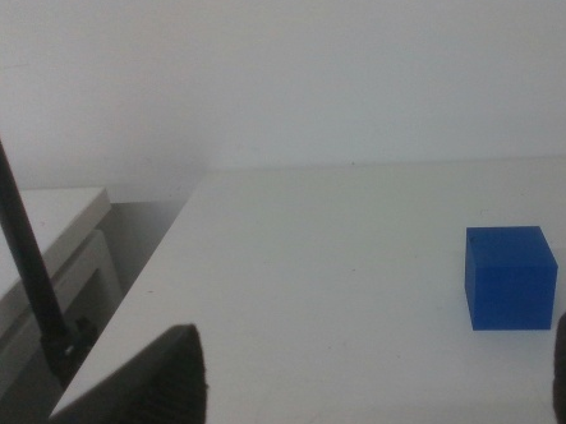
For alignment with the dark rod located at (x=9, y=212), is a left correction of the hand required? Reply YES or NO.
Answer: YES.
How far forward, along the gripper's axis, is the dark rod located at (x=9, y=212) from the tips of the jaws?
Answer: 29.2 centimeters.
